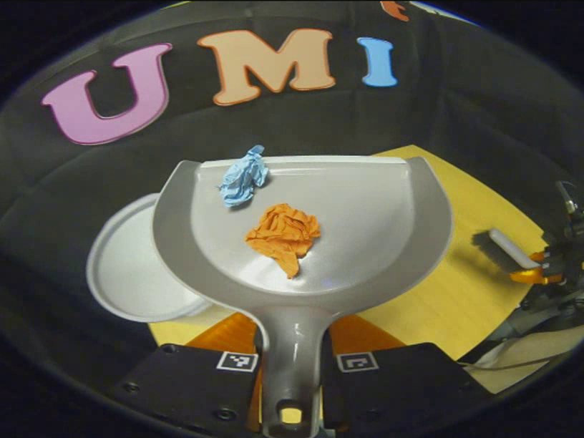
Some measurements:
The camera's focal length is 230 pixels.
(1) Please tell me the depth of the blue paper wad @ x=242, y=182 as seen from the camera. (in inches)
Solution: ~6.8 in
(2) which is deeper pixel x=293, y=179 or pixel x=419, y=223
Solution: pixel x=293, y=179
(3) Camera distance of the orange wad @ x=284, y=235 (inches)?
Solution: ~6.2 in
